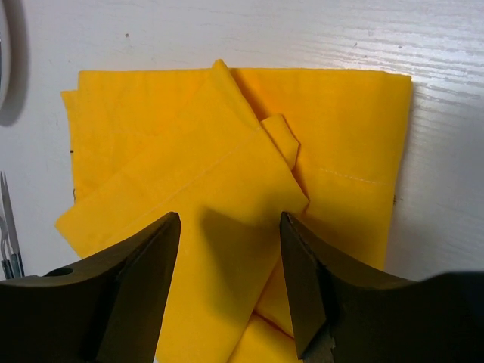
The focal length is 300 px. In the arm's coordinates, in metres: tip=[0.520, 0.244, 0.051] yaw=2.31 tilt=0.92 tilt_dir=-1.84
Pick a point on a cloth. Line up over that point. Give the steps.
Cloth: at (345, 116)
Going straight down, the gripper lands at: (242, 214)
Offset right in the picture ≈ 0.052 m
Offset up in the picture ≈ 0.049 m
Picture right, in the arm's axes = (cos(yaw), sin(yaw)) = (cos(2.31), sin(2.31)) = (-0.674, 0.739)
Picture up, in the arm's axes = (-sin(yaw), cos(yaw)) = (-0.739, -0.674)
Move = offset right * picture right + offset up * picture up = 0.052 * (-0.674, 0.739) + 0.049 * (-0.739, -0.674) = (-0.071, 0.005) m
New position = tip + move = (0.520, 0.244) + (-0.071, 0.005) = (0.449, 0.249) m
Length of the move = sqrt((-0.071)^2 + 0.005^2) = 0.071 m
Lined up before the move (within 0.02 m)? 0.071 >= 0.02, so no
